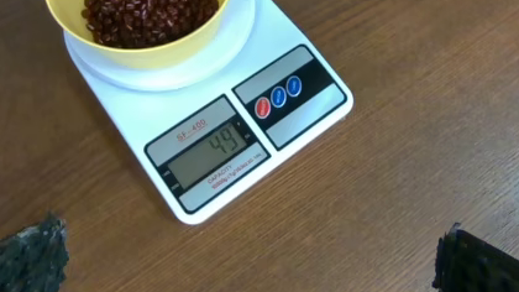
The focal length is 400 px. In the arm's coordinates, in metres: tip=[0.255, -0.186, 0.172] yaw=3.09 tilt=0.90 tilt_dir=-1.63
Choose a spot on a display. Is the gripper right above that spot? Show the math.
Display: pixel (223, 144)
Where the gripper would land: (249, 279)
Gap right in the picture ~ -0.020 m
Gap up in the picture ~ 0.085 m
Picture right, in the arm's axes = (cos(yaw), sin(yaw)) = (cos(3.09), sin(3.09)) = (-0.999, 0.052)
Picture up, in the arm's axes = (-sin(yaw), cos(yaw)) = (-0.052, -0.999)
Move = gap right * picture right + gap up * picture up = -0.020 * (-0.999, 0.052) + 0.085 * (-0.052, -0.999) = (0.016, -0.086) m
New position = tip + move = (0.255, -0.186) + (0.016, -0.086) = (0.271, -0.272) m
Length of the move = sqrt(0.016**2 + (-0.086)**2) = 0.087 m
Lined up (within 0.02 m)? 0.087 >= 0.02, so no
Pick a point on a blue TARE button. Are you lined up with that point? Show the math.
Blue TARE button: pixel (294, 82)
Where the gripper would land: (249, 279)
Gap right in the picture ~ 0.030 m
Gap up in the picture ~ 0.135 m
Picture right, in the arm's axes = (cos(yaw), sin(yaw)) = (cos(3.09), sin(3.09)) = (-0.999, 0.052)
Picture up, in the arm's axes = (-sin(yaw), cos(yaw)) = (-0.052, -0.999)
Move = gap right * picture right + gap up * picture up = 0.030 * (-0.999, 0.052) + 0.135 * (-0.052, -0.999) = (-0.037, -0.133) m
New position = tip + move = (0.255, -0.186) + (-0.037, -0.133) = (0.218, -0.319) m
Length of the move = sqrt((-0.037)**2 + (-0.133)**2) = 0.138 m
Lined up (within 0.02 m)? 0.138 >= 0.02, so no
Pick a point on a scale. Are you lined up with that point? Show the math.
Scale: pixel (216, 115)
Where the gripper would land: (249, 279)
Gap right in the picture ~ -0.025 m
Gap up in the picture ~ 0.105 m
Picture right, in the arm's axes = (cos(yaw), sin(yaw)) = (cos(3.09), sin(3.09)) = (-0.999, 0.052)
Picture up, in the arm's axes = (-sin(yaw), cos(yaw)) = (-0.052, -0.999)
Move = gap right * picture right + gap up * picture up = -0.025 * (-0.999, 0.052) + 0.105 * (-0.052, -0.999) = (0.020, -0.106) m
New position = tip + move = (0.255, -0.186) + (0.020, -0.106) = (0.275, -0.292) m
Length of the move = sqrt(0.020**2 + (-0.106)**2) = 0.108 m
Lined up (within 0.02 m)? 0.108 >= 0.02, so no
